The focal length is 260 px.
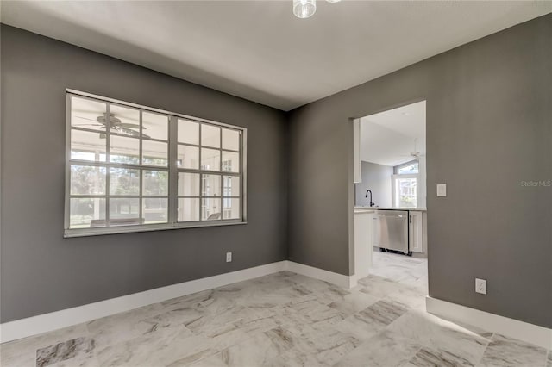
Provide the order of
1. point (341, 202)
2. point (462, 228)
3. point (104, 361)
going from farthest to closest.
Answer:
point (341, 202)
point (462, 228)
point (104, 361)

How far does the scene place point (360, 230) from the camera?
376 cm

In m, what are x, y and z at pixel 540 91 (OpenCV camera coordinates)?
(2.06, -0.72, 2.04)

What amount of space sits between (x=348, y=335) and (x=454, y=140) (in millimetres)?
2018

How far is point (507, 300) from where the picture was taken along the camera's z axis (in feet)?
7.02

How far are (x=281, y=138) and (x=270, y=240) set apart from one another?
1.64 meters

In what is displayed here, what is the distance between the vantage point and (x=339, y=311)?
8.64ft

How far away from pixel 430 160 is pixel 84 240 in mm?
3443

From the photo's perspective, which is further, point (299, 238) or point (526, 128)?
point (299, 238)

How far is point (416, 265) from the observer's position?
444cm

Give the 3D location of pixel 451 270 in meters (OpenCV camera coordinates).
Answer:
(1.66, 0.82, 2.46)

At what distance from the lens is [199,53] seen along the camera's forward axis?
2574mm

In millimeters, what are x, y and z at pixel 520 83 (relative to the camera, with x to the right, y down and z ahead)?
(1992, -819, 2123)

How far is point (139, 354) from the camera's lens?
1.89 meters

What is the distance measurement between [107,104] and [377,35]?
266 cm

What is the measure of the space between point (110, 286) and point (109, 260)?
10.0 inches

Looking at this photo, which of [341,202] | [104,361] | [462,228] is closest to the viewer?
[104,361]

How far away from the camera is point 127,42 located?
2389 mm

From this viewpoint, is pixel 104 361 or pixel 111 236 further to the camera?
pixel 111 236

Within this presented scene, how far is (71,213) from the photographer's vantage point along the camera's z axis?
2.42 metres

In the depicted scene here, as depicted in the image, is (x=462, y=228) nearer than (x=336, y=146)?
Yes

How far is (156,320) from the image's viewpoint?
7.90 ft

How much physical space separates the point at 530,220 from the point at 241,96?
333 cm
